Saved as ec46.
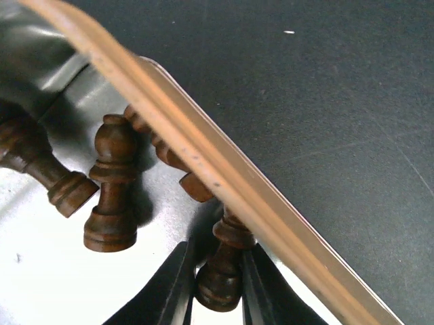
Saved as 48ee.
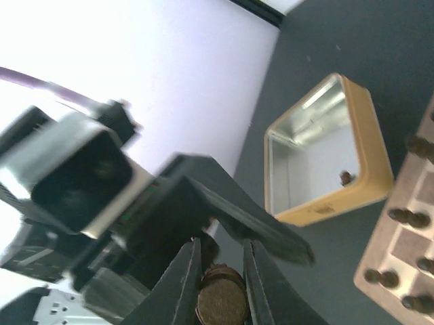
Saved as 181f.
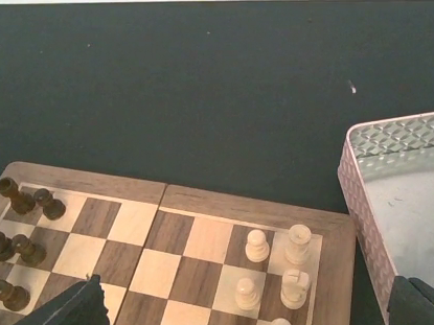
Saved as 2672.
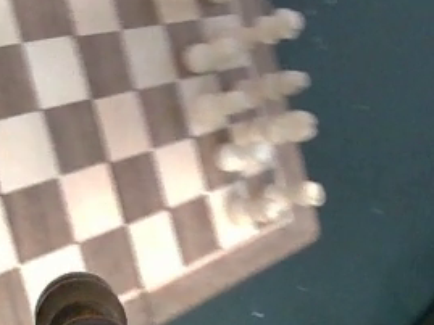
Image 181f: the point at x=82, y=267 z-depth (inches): 11.3
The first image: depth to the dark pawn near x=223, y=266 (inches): 3.3
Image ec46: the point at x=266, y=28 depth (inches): 3.4
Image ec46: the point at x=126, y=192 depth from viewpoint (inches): 3.5
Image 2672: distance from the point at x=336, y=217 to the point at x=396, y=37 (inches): 7.1
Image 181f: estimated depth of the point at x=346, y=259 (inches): 10.5
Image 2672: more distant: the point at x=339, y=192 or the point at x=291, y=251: point at x=339, y=192
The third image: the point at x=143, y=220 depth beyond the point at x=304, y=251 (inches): 1.8
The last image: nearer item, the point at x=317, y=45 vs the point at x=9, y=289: point at x=9, y=289
